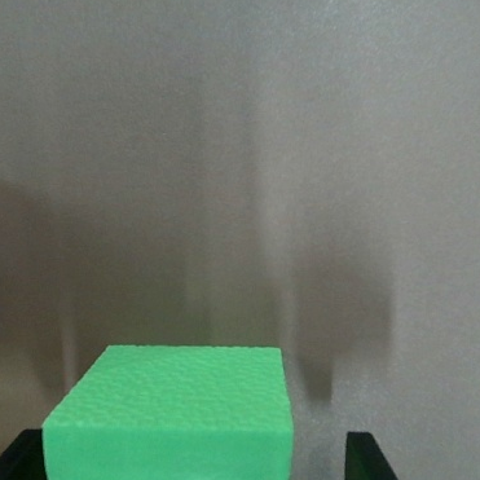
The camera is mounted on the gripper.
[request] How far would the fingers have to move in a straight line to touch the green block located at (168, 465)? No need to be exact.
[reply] 5 centimeters
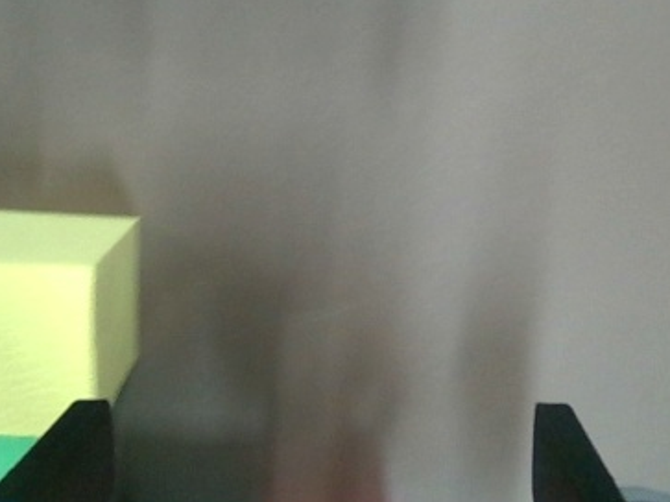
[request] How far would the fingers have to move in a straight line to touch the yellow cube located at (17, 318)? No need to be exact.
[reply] 12 centimeters
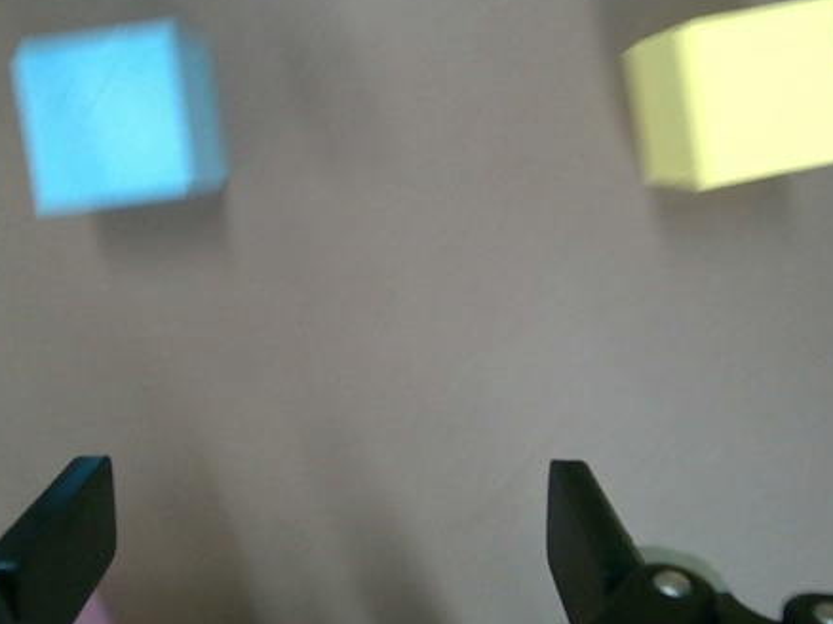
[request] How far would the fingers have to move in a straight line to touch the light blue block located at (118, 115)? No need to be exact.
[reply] 17 centimeters
